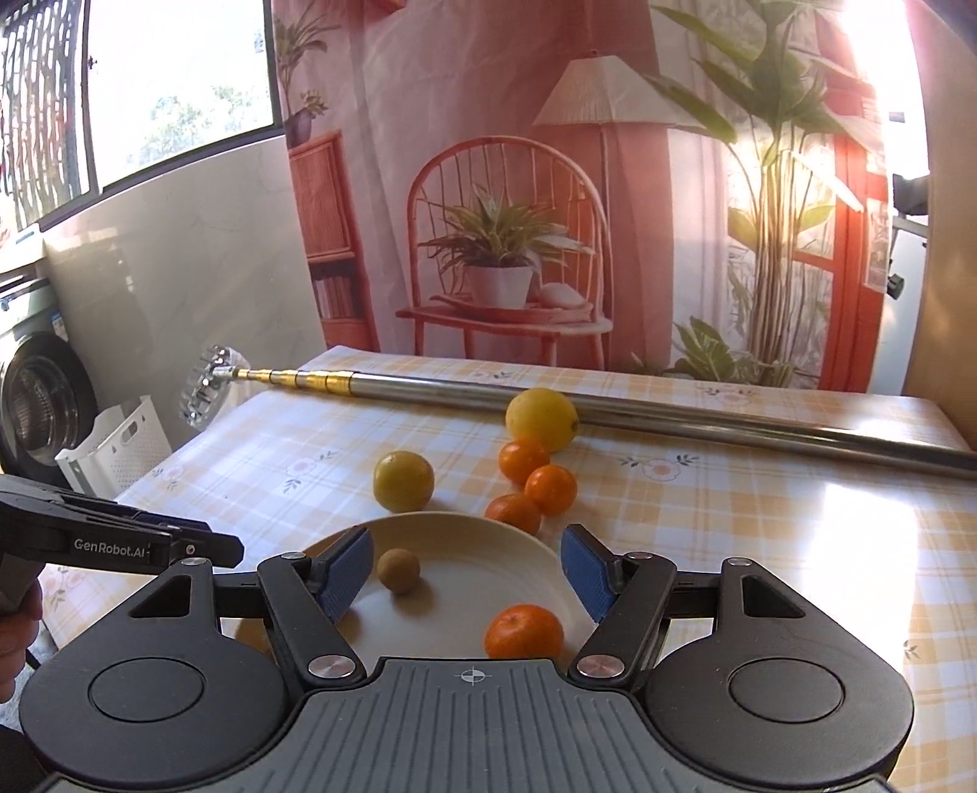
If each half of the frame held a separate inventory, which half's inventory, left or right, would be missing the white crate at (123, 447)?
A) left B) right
B
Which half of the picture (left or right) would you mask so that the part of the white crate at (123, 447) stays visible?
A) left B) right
B
